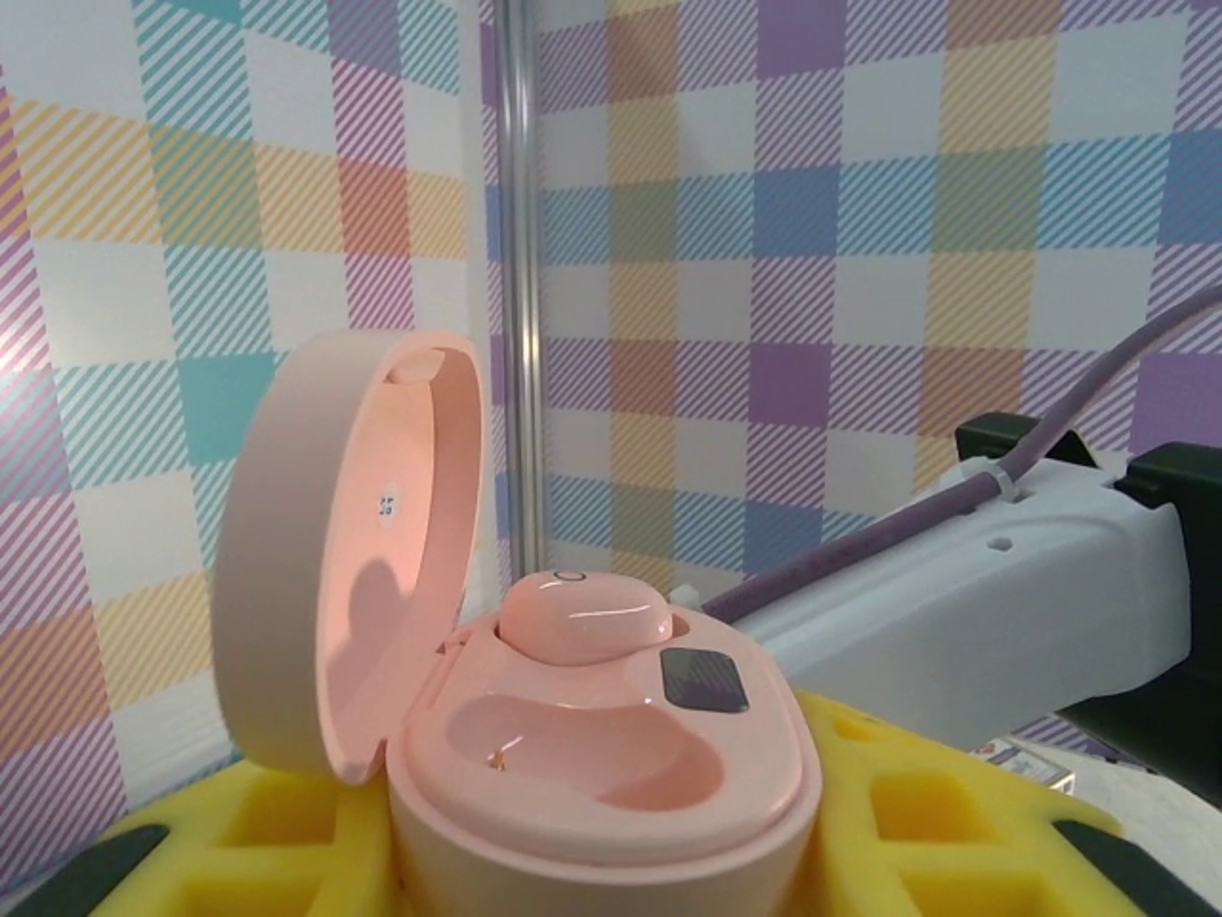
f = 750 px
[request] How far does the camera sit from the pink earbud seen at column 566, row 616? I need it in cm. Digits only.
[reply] 8.5
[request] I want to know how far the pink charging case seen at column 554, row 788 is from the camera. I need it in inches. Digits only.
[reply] 2.3
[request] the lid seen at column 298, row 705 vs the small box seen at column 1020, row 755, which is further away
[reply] small box
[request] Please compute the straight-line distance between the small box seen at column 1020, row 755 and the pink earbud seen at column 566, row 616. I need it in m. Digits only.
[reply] 0.664
